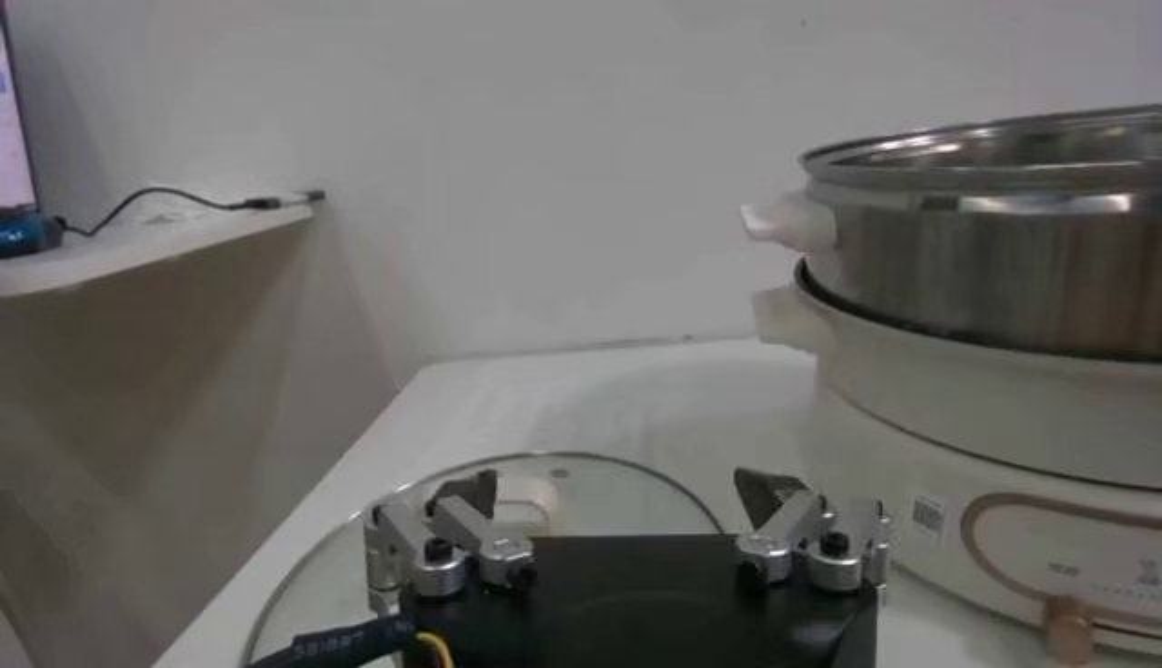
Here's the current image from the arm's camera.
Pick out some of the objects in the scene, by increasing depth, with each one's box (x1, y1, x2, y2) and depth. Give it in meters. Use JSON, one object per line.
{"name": "stainless steel steamer pot", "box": [744, 105, 1162, 361], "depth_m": 0.223}
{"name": "white electric cooker", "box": [755, 272, 1162, 663], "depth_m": 0.258}
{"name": "glass pot lid", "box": [243, 454, 723, 664], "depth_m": 0.332}
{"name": "white wall shelf", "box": [0, 205, 314, 298], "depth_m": 0.471}

